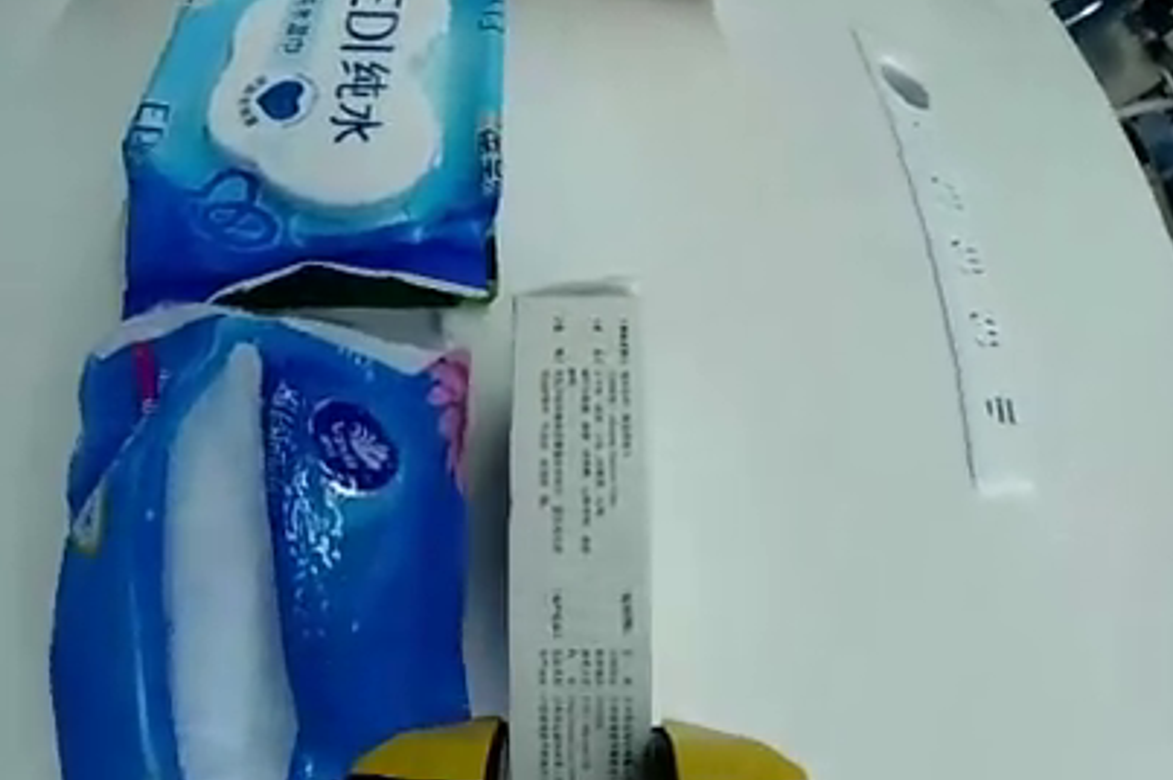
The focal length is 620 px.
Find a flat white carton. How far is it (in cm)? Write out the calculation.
Position in the image: (580, 516)
Opposite edges: (510, 570), (647, 570)
Size in the image = 647 − 510 = 137 px
True size ≈ 2.6 cm
Depth = focal length × true size ÷ size in the image = 620 × 2.6 ÷ 137 = 11.8 cm
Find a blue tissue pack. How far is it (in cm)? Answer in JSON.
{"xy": [251, 574], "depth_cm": 10.0}
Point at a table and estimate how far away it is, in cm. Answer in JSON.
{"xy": [793, 414], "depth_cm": 21.4}
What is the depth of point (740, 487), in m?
0.20
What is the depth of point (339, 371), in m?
0.12
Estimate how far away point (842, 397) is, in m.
0.22
